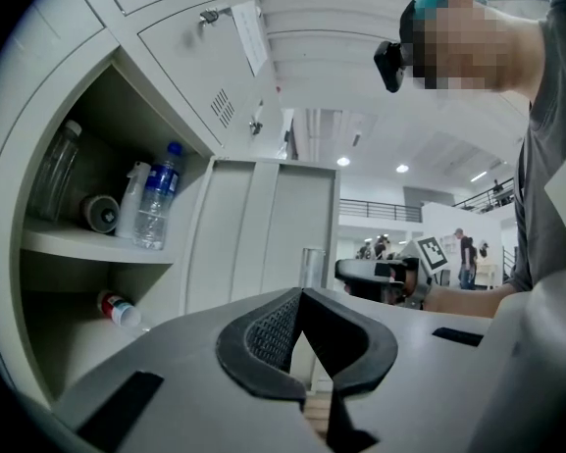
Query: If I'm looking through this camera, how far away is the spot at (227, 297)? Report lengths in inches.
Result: Somewhere near 10.1 in.
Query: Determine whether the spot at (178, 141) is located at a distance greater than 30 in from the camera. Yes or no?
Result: no
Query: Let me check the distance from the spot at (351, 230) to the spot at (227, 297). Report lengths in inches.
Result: approx 240.6 in
